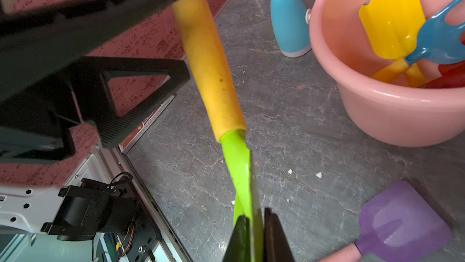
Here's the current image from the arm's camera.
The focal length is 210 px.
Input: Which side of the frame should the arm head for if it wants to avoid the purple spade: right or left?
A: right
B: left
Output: B
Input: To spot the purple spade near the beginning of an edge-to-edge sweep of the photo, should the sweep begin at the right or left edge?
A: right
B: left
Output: A
